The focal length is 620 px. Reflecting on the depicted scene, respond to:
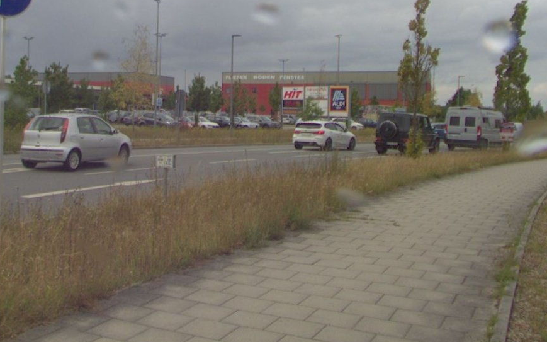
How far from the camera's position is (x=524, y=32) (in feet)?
104

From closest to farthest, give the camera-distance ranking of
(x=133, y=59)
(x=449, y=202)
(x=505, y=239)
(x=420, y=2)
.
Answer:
(x=505, y=239) < (x=449, y=202) < (x=420, y=2) < (x=133, y=59)

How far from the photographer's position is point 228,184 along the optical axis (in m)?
12.1

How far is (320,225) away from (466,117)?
3064 cm

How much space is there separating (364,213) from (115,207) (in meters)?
3.86

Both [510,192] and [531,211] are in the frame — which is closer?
[531,211]

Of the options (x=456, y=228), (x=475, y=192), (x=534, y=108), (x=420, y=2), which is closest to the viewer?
(x=456, y=228)

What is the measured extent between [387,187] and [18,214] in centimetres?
859

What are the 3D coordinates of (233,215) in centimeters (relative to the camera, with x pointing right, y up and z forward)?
(-53, -55, 803)

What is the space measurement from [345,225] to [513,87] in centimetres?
2572

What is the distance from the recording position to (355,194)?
12.2 metres

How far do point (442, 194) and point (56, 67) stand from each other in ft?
108

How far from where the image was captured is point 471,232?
907cm

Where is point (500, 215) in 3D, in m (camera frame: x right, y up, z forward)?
(3.52, -0.64, 10.76)

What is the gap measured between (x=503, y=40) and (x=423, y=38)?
12.5m

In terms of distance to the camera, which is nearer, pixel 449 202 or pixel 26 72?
pixel 449 202

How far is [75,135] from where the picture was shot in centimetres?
1547

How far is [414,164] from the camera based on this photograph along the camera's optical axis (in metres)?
19.1

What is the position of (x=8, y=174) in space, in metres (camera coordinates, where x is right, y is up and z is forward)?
(-6.34, -0.13, 14.08)

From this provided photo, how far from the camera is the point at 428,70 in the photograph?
69.4ft

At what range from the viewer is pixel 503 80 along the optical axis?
31.8m

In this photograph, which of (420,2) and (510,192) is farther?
(420,2)

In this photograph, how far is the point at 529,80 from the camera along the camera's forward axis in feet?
104
